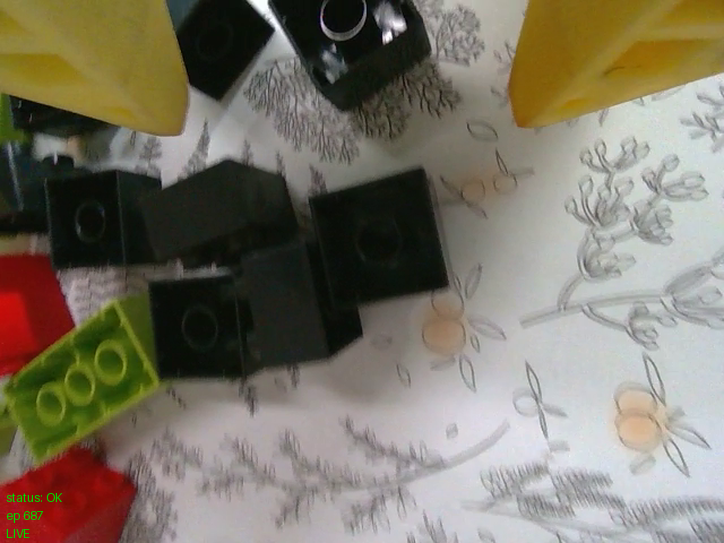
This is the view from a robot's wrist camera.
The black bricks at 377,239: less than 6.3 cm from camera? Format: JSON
{"estimate": false}
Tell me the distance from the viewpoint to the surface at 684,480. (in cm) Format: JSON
{"estimate_cm": 11.7}
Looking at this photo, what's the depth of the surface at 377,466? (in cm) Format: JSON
{"estimate_cm": 14.1}
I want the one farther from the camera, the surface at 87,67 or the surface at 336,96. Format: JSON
{"estimate": "surface at 336,96"}
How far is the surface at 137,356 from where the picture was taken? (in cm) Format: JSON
{"estimate_cm": 14.4}
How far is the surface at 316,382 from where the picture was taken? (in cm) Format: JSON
{"estimate_cm": 14.6}
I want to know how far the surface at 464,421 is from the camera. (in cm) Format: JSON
{"estimate_cm": 13.3}
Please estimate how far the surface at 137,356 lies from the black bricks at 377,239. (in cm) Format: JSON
{"estimate_cm": 9.0}
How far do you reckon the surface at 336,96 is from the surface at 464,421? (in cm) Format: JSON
{"estimate_cm": 10.2}
